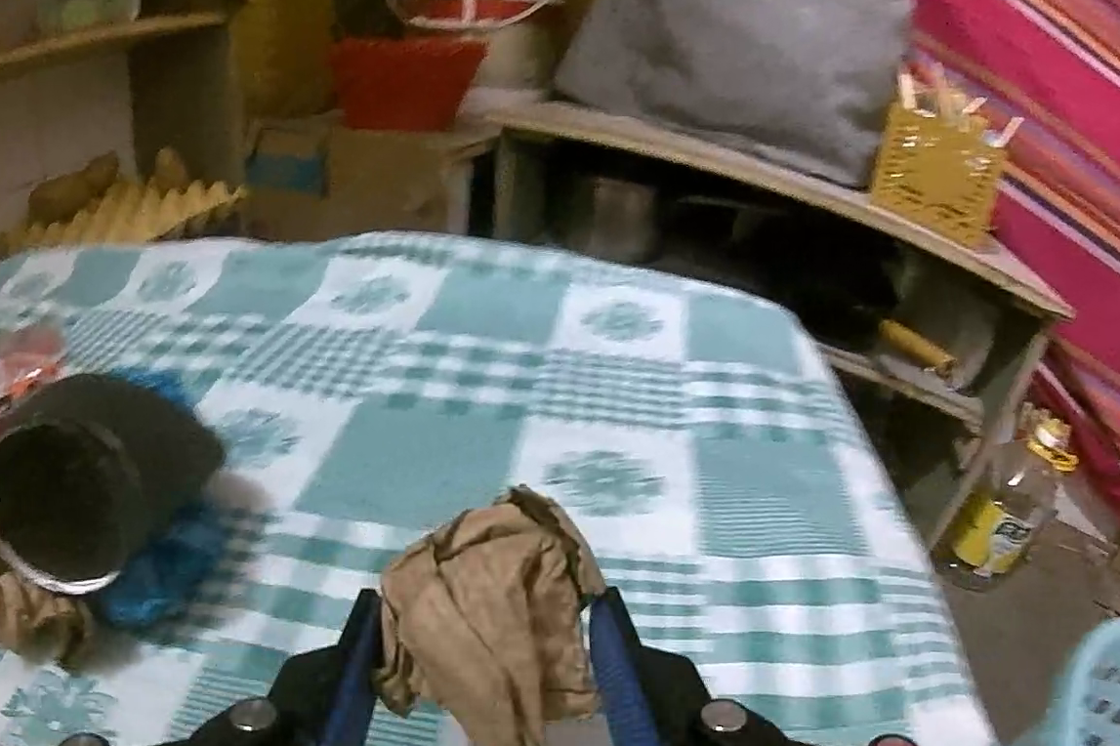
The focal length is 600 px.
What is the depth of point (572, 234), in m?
0.83
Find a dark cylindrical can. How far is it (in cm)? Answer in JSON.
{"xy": [79, 488], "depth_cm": 14.6}
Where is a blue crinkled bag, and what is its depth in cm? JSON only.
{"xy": [162, 586], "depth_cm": 16.9}
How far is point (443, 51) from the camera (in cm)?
64.5
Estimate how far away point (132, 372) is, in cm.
29.7
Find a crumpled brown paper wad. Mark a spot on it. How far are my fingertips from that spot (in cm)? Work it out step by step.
Where the fingertips would meet: pixel (490, 610), depth: about 12.9 cm
Crumpled brown paper wad: pixel (489, 625), depth: about 10.4 cm
Forward = object depth - fingertip depth = 10.4 - 12.9 = -2.5 cm
Right of the fingertips: about 0.0 cm
Down from the fingertips: about -0.4 cm
Straight-line distance = sqrt(forward^2 + right^2 + down^2) = sqrt((-2.5)^2 + 0.0^2 + (-0.4)^2) = 2.5 cm
